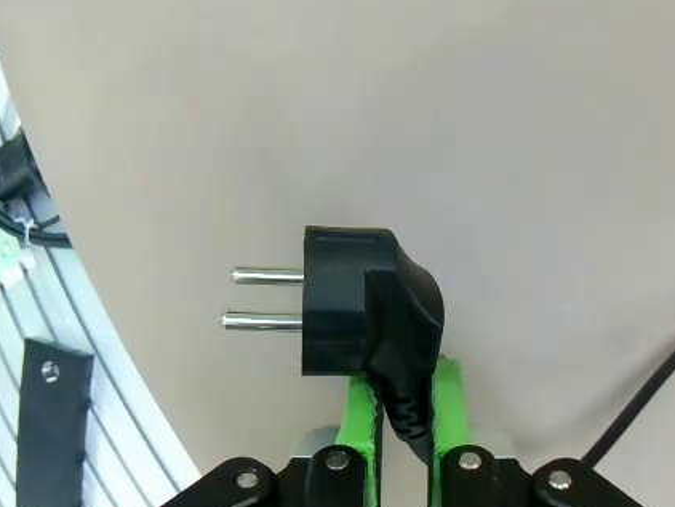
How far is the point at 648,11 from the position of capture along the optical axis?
9.25 inches

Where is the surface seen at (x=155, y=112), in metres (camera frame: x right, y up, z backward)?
(-0.088, 0.067, -0.264)

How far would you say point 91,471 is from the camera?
412 mm

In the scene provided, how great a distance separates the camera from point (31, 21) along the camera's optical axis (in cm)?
28.0

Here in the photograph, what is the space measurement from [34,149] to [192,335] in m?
0.13

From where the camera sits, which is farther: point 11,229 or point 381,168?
point 11,229

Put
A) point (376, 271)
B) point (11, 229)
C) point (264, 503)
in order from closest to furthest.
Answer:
point (264, 503)
point (376, 271)
point (11, 229)

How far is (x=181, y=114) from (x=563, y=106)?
17.7 cm

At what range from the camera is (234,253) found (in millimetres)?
255

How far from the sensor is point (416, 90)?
0.816 feet

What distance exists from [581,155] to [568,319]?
0.07 m

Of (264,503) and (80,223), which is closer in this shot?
(264,503)

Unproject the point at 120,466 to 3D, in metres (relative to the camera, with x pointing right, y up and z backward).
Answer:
(-0.170, -0.165, -0.409)

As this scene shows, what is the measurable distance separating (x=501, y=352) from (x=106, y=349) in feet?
0.99

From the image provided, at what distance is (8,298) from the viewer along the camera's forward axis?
428 mm

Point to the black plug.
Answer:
[355, 306]

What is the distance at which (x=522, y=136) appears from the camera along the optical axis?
9.50 inches

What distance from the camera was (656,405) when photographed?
0.23m
